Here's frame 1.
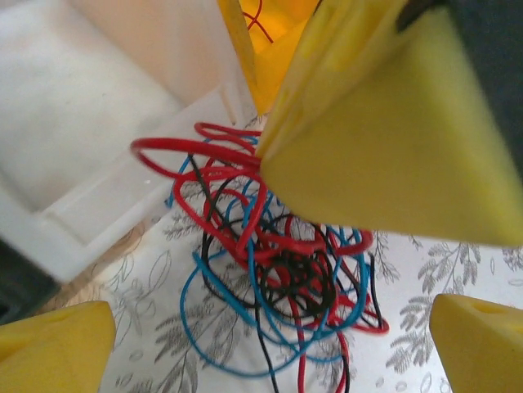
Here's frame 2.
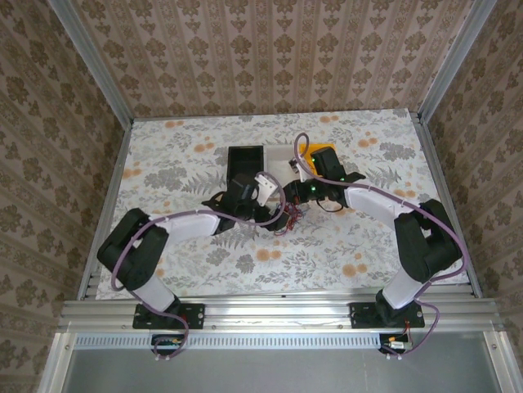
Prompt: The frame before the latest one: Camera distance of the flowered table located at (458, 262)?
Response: 8 in.

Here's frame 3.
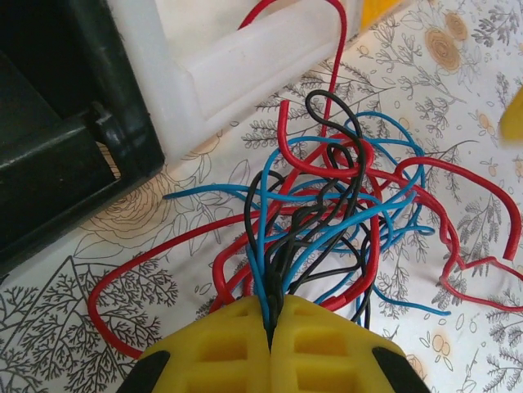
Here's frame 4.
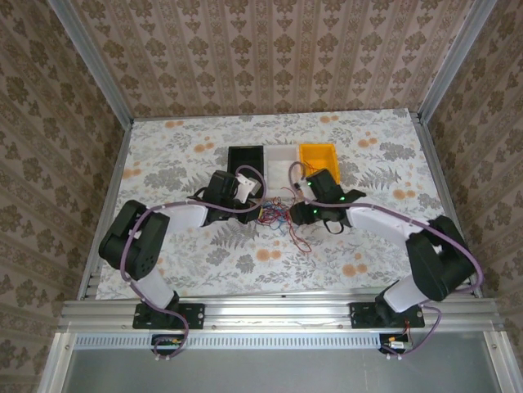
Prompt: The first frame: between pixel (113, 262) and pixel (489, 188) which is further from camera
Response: My answer is pixel (113, 262).

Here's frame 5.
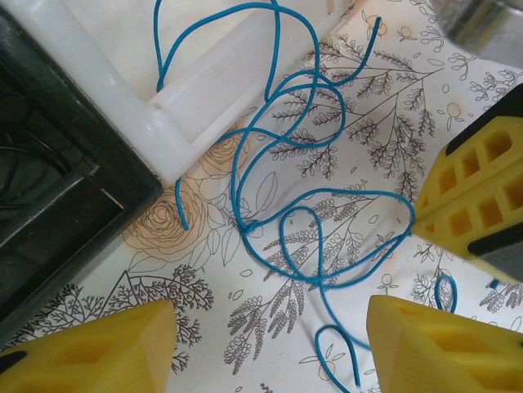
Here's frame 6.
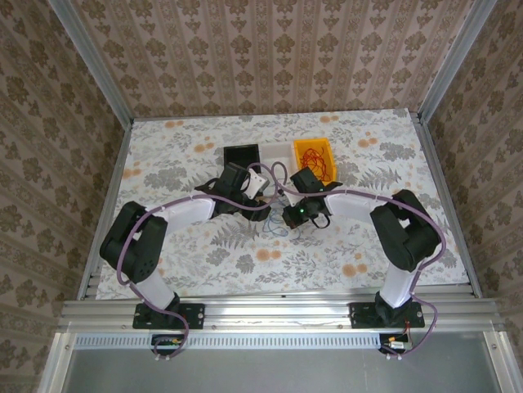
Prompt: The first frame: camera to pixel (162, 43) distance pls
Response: 7 in or so.

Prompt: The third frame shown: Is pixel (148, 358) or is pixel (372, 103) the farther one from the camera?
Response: Pixel (372, 103) is more distant.

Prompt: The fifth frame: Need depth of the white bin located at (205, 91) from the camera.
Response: 4 in.

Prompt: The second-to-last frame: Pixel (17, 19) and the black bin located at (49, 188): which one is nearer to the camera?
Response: It looks like pixel (17, 19) is nearer.

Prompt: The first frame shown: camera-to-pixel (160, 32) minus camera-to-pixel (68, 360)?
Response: Around 3 in, I think.

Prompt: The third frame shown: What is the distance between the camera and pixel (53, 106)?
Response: Roughly 5 in from the viewpoint.

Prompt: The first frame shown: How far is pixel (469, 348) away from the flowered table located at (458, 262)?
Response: Best guess: 6 in.

